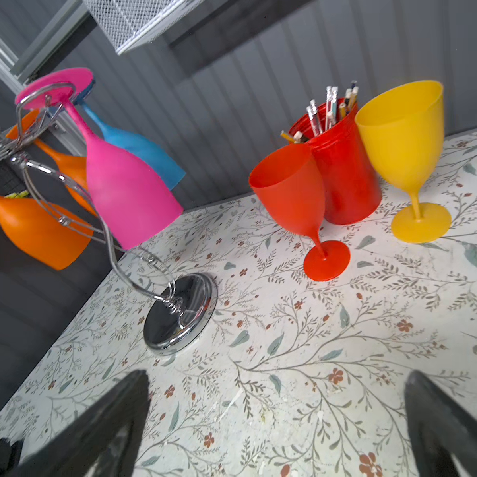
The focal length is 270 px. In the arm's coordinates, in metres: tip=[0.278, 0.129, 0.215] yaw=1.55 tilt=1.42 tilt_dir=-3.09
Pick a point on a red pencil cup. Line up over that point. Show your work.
Red pencil cup: pixel (352, 187)
Going straight down, the gripper lands: below the picture
Gap right in the picture ≈ 0.068 m
Gap up in the picture ≈ 0.312 m
Picture right, in the arm's axes = (cos(yaw), sin(yaw)) = (cos(1.55), sin(1.55)) = (0.021, 1.000)
Picture up, in the arm's axes = (-sin(yaw), cos(yaw)) = (-1.000, 0.021)
Move = gap right * picture right + gap up * picture up = 0.068 * (0.021, 1.000) + 0.312 * (-1.000, 0.021) = (-0.311, 0.075) m
Target = tip + move = (0.278, 0.129) + (-0.311, 0.075) = (-0.033, 0.204) m
Length of the move = sqrt((-0.311)^2 + 0.075^2) = 0.320 m
Already lined up (within 0.02 m)? 0.320 >= 0.02, so no
